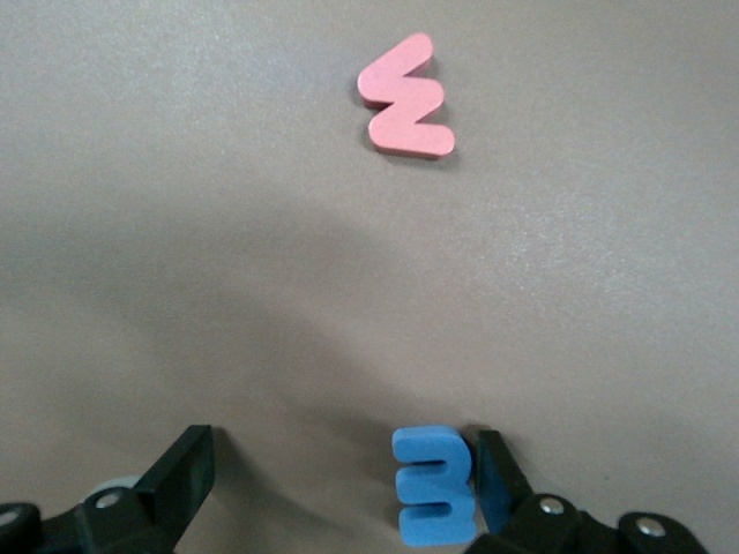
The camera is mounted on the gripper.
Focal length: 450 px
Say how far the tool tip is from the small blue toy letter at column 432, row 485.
My estimate: 40 millimeters.
